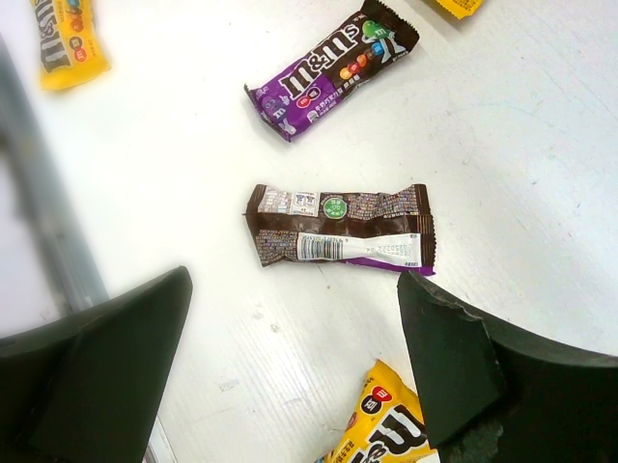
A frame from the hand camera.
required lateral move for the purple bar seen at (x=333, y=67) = Right.
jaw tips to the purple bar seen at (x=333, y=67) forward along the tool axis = 19.5 cm.
